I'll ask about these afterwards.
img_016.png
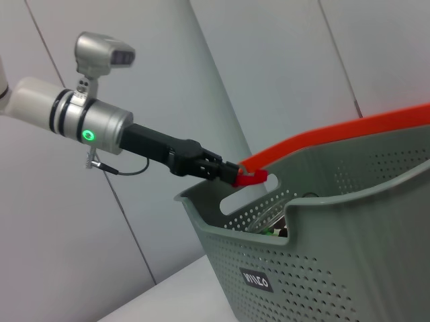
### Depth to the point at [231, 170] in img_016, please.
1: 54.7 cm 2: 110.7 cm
1

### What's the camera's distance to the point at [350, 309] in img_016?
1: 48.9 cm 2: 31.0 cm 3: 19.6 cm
2

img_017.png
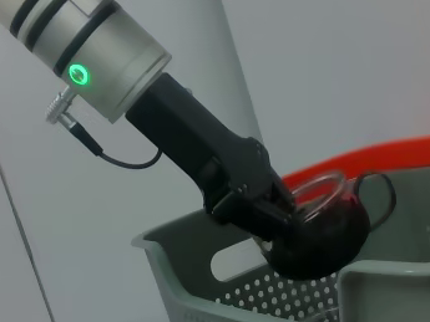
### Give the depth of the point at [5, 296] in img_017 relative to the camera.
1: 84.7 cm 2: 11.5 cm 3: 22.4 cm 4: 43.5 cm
1

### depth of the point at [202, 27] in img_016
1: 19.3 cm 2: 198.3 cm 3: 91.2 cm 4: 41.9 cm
3

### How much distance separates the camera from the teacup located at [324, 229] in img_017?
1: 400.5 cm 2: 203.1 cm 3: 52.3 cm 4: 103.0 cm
3

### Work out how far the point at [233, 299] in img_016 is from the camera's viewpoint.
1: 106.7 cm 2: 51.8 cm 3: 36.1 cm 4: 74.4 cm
2

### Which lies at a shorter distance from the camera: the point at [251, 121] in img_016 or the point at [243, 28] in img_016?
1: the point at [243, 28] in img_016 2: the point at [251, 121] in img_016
1

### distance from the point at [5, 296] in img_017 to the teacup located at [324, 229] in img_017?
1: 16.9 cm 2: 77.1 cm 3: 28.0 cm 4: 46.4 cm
4

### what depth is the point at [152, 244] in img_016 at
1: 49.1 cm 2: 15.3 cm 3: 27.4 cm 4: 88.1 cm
4

